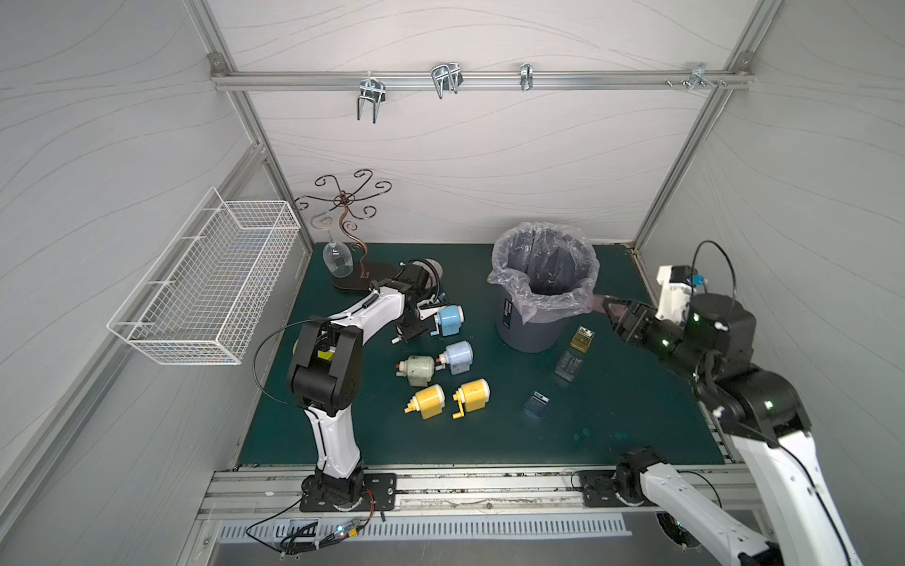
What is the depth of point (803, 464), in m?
0.374
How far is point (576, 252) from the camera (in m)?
0.861
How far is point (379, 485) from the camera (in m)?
0.753
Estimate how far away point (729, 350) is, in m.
0.419
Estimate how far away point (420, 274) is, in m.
0.816
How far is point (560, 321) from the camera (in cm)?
80.2
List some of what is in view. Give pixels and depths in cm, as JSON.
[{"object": "small yellow pencil sharpener", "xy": [430, 402], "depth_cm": 80.4}, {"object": "yellow white pencil sharpener", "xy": [470, 397], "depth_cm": 81.1}, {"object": "yellow transparent shavings tray", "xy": [582, 338], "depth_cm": 99.8}, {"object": "bright blue shavings tray", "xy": [537, 405], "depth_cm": 87.8}, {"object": "hanging wine glass", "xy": [338, 259], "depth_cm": 91.1}, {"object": "clear plastic bin liner", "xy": [550, 271], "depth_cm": 97.6}]
